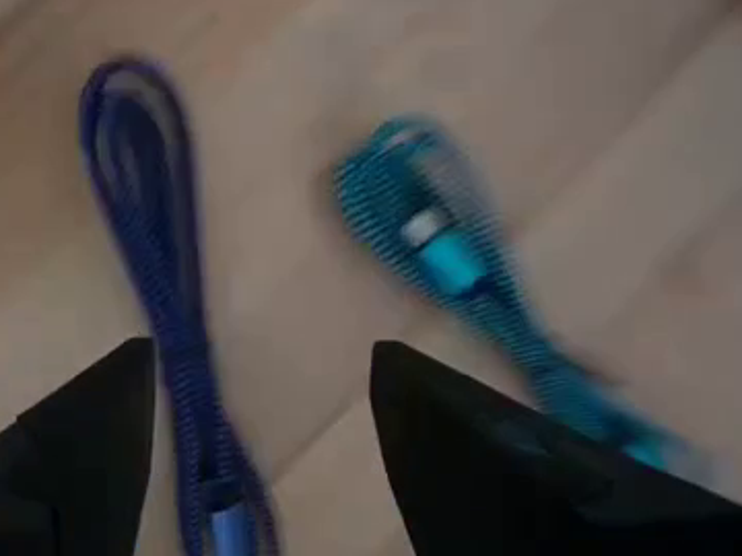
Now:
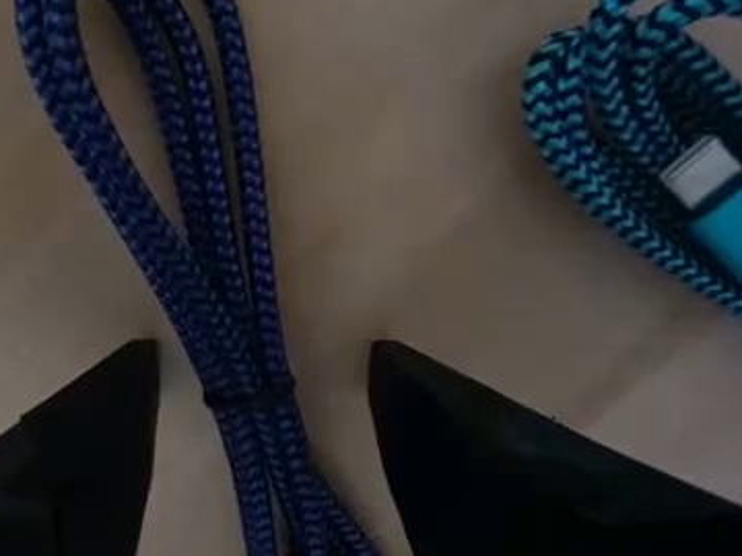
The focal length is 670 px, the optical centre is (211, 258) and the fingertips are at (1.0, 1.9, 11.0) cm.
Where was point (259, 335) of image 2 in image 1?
[193, 317]
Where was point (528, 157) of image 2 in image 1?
[338, 224]
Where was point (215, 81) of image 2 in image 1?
[178, 176]
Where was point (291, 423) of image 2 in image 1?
[208, 376]
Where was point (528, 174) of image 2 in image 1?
[336, 233]
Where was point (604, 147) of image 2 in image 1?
[378, 218]
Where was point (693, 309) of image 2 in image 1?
[426, 314]
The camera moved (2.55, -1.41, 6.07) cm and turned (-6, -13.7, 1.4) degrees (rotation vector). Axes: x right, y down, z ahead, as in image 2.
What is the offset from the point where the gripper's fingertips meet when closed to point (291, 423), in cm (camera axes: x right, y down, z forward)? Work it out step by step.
Match in image 1: (208, 376)
Lens distortion: small
Without the rotation = (208, 376) rotated by (6, 13.7, -1.4) degrees = (372, 305)
Shift in y = 305 - 423 = -118 px
Pixels from centre = 305 - 258 = 47 px
Depth = (focal length * move down - pixels from centre * move ahead) / shift = (670 * (-1.41) - 47 * 6.07) / (-118) = (-944.7 - 285.29) / (-118) = -1229.99 / (-118) = 10.4 cm
Right of the camera = (x - centre x) * depth / focal length = (291 - 211) * 10.4 / 670 = 1.2 cm
Down from the camera = (y - centre y) * depth / focal length = (423 - 258) * 10.4 / 670 = 2.6 cm
Offset = (right, down, depth) - fingertips = (1.2, 2.6, 10.4) - (1.0, 1.9, 11.0) = (0.2, 0.7, -0.6) cm
Would the fingertips close on that exact spot? yes
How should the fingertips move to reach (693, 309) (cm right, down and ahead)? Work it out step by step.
Match in image 1: (426, 314)
Lens distortion: small
Without the rotation = (426, 314) rotated by (6, 13.7, -1.4) degrees = (621, 238)
Shift in x = 621 - 693 = -72 px
Pixels from centre = 621 - 211 = 410 px
Depth = (focal length * move right - pixels from centre * move ahead) / shift = (670 * 2.55 - 410 * 6.07) / (-72) = (1708.5 - 2488.7) / (-72) = -780.2 / (-72) = 10.8 cm
Right of the camera = (x - centre x) * depth / focal length = (693 - 211) * 10.8 / 670 = 7.8 cm
Down from the camera = (y - centre y) * depth / focal length = (309 - 258) * 10.8 / 670 = 0.8 cm
Offset = (right, down, depth) - fingertips = (7.8, 0.8, 10.8) - (1.0, 1.9, 11.0) = (6.8, -1.1, -0.2) cm
Would the fingertips close on that exact spot? no
